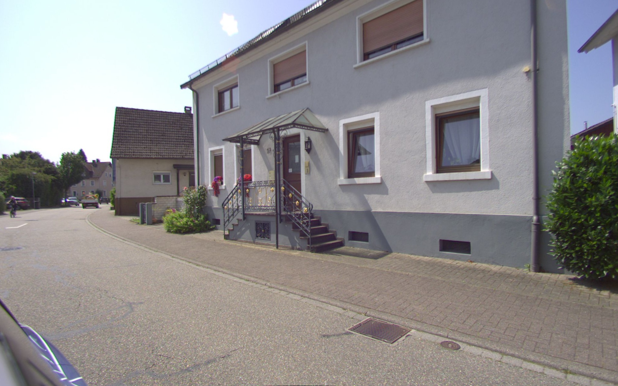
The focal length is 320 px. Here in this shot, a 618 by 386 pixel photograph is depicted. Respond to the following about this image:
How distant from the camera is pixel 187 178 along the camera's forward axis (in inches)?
1083

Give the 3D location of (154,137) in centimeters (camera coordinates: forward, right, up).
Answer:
(2756, -1282, 452)

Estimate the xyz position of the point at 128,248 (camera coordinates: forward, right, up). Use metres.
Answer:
(9.54, -5.21, -1.64)

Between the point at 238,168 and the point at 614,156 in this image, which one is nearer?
the point at 614,156

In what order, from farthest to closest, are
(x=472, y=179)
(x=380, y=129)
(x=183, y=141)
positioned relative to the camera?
(x=183, y=141), (x=380, y=129), (x=472, y=179)

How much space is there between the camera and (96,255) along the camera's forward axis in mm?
8352

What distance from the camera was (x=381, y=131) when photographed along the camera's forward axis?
745 centimetres

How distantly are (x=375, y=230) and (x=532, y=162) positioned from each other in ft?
10.8

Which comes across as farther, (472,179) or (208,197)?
(208,197)

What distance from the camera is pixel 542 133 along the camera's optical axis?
5321 millimetres

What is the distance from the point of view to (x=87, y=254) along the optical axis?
28.1ft

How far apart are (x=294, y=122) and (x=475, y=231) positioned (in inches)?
175

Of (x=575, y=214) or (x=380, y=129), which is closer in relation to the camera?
(x=575, y=214)

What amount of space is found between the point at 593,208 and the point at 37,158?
77.3 meters

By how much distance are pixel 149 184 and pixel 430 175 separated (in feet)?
81.8

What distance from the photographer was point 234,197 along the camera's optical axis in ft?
38.2

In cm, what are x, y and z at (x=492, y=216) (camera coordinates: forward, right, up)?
(578, 338, -43)

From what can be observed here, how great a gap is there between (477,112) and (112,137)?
27.6 m

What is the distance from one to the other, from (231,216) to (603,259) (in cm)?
998

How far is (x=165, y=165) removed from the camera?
88.0ft

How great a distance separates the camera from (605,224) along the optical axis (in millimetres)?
4404

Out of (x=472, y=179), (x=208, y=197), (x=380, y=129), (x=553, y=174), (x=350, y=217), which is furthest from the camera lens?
(x=208, y=197)

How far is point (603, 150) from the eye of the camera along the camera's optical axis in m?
4.53
